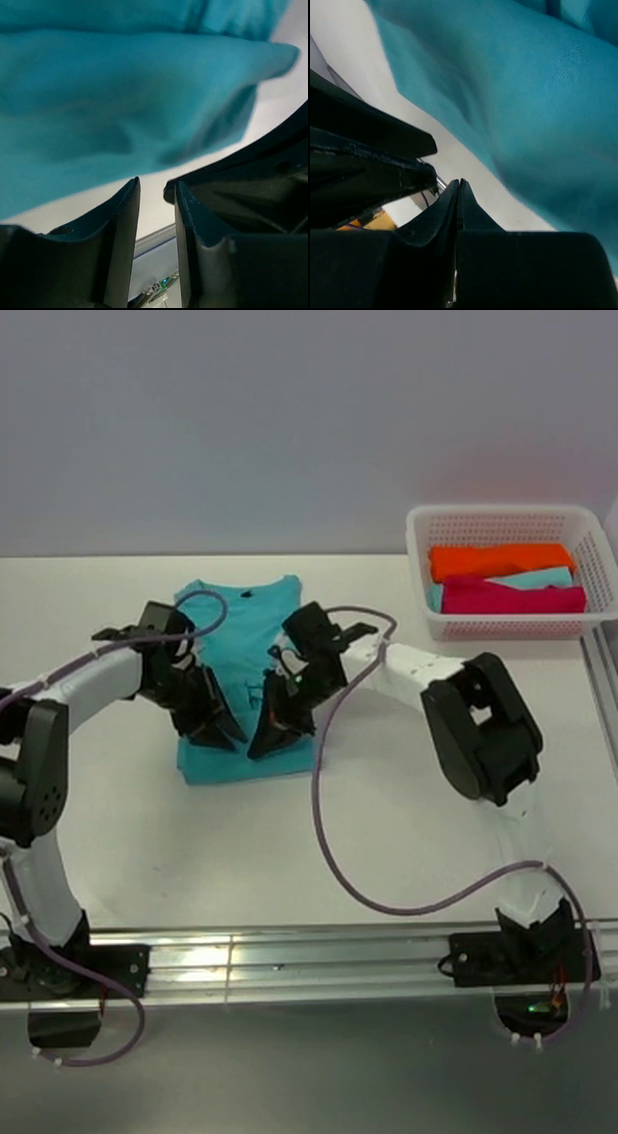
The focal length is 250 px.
Determine the left-right offset of the turquoise t-shirt at (104,109) from the fingertips. A rough figure will do.
The lateral shift required before the jaws line up with the turquoise t-shirt at (104,109) is 3cm left.

how far ahead of the gripper tips is the turquoise t-shirt at (104,109) along its axis
A rough figure will do.
In the gripper's forward direction, the gap from the tips to the turquoise t-shirt at (104,109) measures 2cm.

